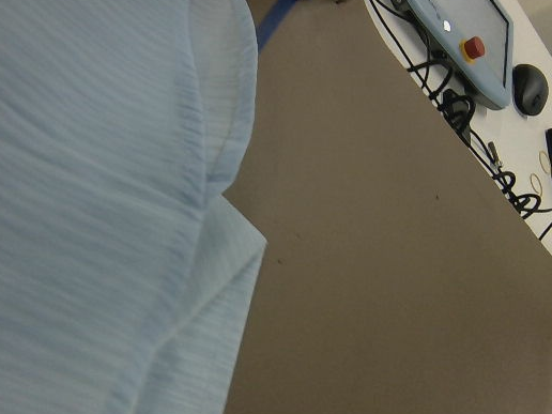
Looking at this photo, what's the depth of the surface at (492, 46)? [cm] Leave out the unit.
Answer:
73.3
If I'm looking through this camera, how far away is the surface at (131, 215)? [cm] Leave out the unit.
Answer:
20.2
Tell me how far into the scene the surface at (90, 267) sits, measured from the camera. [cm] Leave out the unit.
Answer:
18.5
